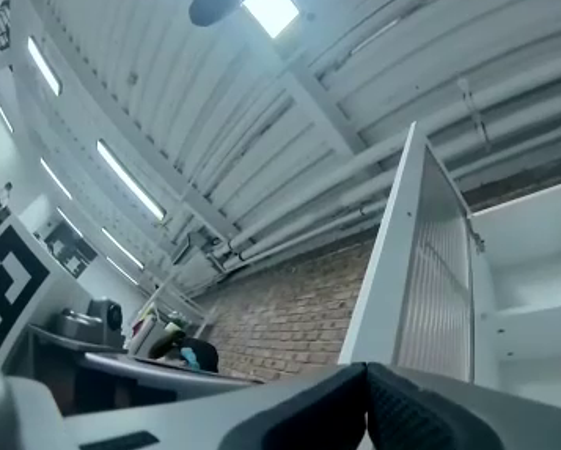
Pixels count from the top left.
How far does the surface at x=355, y=161 lie from the point of view of this shot?
A) 204.9 cm B) 119.2 cm
-> B
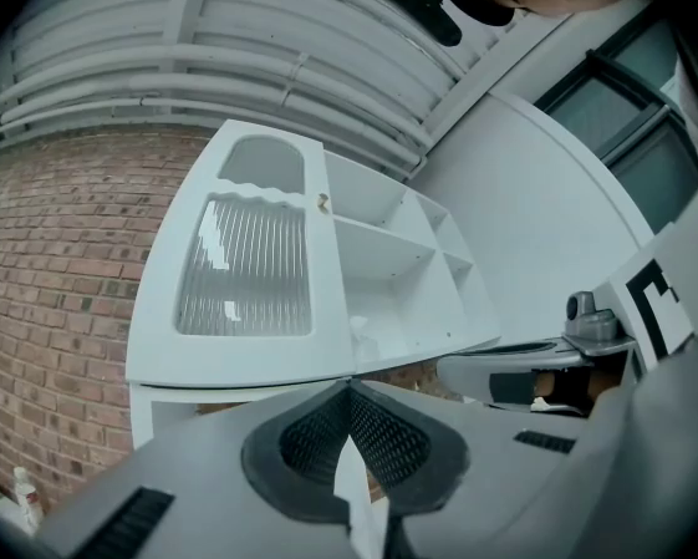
How far does the surface at x=490, y=141 lie from the point of view of this shot?
A) 87.9 cm B) 56.2 cm
-> A
